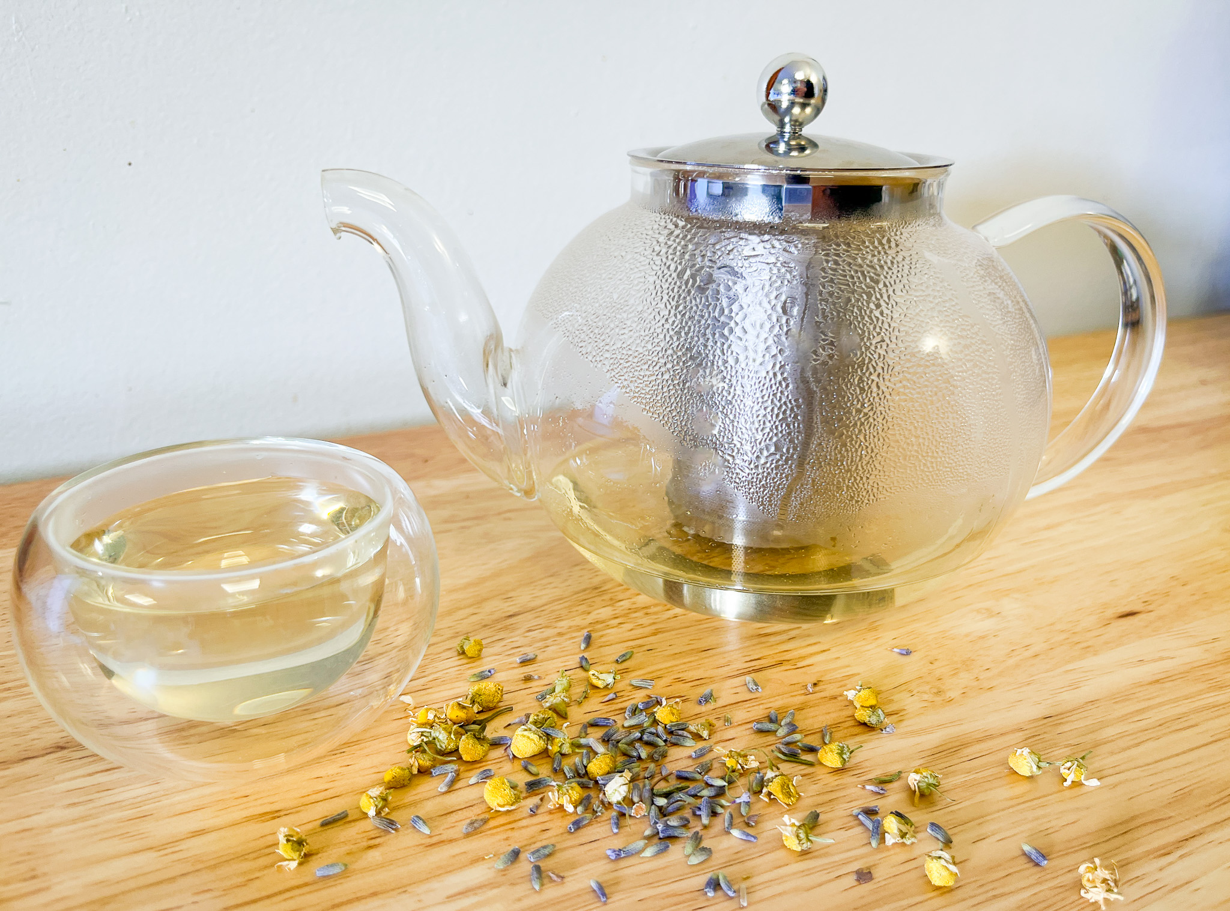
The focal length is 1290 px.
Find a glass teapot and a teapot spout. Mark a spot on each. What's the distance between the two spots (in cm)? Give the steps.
Glass teapot: at (765, 368), depth ≈ 29.8 cm
Teapot spout: at (439, 320), depth ≈ 33.5 cm
Difference in the image plane ≈ 8.2 cm
Depth difference = 33.5 − 29.8 = 3.7 cm
Distance = √(difference in the image plane² + depth difference²) = √(8.2² + 3.7²) = 9.0 cm
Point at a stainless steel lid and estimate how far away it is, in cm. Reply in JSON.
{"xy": [788, 143], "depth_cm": 31.2}
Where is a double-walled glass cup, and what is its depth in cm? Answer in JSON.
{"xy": [223, 622], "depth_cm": 25.2}
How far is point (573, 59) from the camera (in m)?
0.453
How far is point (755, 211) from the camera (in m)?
0.303
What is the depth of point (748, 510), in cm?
30.7
